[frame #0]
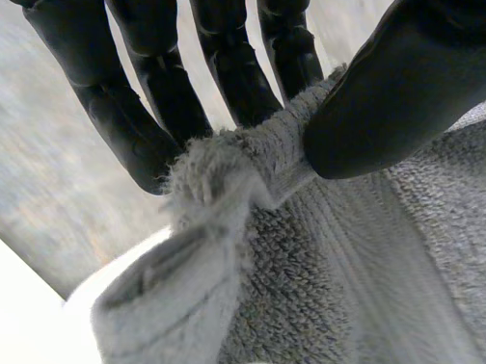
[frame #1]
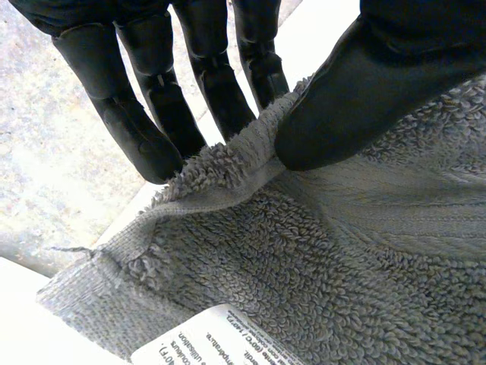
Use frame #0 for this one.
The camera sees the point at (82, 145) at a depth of 57.1 centimetres.
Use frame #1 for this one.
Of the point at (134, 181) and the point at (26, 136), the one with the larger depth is the point at (134, 181).
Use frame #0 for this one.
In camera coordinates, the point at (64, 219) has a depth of 59.4 centimetres.
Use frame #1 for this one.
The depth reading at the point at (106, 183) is 51.0 centimetres.
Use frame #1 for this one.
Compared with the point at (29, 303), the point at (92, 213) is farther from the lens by 9.5 centimetres.
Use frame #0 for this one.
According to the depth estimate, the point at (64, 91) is 54.5 centimetres from the camera.
